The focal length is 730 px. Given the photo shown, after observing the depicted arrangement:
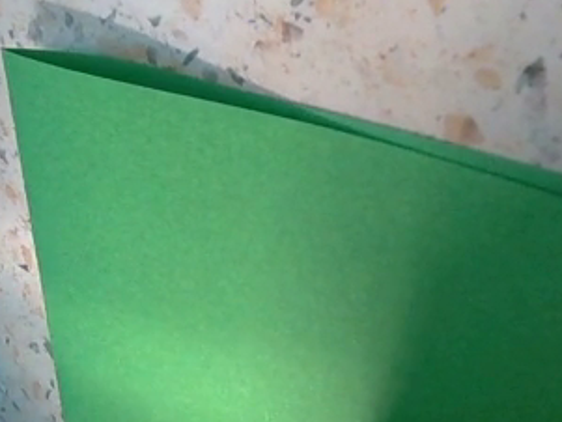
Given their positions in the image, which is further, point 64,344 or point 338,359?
point 64,344

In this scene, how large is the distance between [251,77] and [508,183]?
0.033 meters

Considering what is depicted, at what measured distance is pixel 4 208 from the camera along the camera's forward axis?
0.133 m

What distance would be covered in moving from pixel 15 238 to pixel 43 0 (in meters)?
0.046

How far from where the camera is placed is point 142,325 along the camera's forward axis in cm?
10.7

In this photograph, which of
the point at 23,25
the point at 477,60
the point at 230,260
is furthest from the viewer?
the point at 23,25

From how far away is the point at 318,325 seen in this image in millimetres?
84

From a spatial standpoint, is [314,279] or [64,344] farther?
[64,344]

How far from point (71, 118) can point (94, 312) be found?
0.099ft

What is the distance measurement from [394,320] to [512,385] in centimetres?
1.4

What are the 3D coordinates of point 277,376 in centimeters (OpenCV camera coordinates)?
(0.0, 2.1, 9.2)

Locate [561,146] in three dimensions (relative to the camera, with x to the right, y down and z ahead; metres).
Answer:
(0.024, -0.006, 0.061)

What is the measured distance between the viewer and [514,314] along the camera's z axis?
6.7 cm

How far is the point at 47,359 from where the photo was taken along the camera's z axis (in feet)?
0.459

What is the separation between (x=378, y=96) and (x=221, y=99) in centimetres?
2.2

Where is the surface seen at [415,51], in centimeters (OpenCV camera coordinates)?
(1.3, -1.5, 6.8)

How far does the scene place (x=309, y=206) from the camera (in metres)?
0.080

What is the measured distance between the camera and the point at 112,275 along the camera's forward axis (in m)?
0.107

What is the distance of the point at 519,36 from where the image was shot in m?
0.061

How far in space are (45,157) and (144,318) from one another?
27 mm

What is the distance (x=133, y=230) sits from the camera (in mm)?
101

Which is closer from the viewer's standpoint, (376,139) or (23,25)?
(376,139)

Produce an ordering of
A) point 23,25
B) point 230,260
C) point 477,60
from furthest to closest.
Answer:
point 23,25 → point 230,260 → point 477,60
